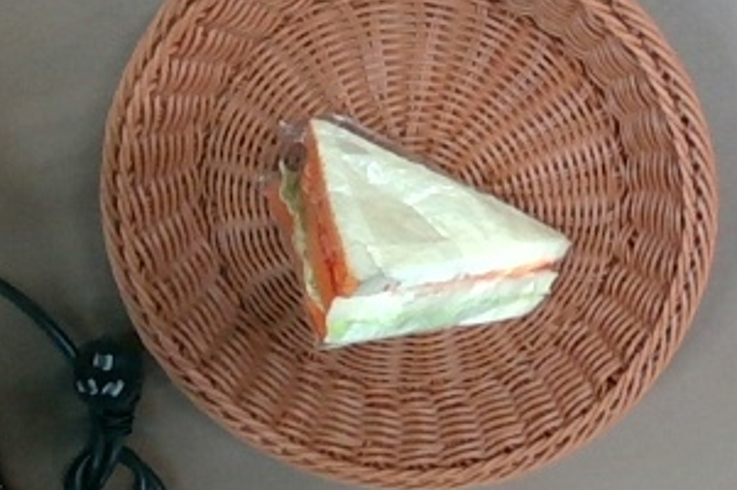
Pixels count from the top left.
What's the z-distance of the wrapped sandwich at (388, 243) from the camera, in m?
0.41
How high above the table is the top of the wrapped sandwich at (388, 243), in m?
0.13
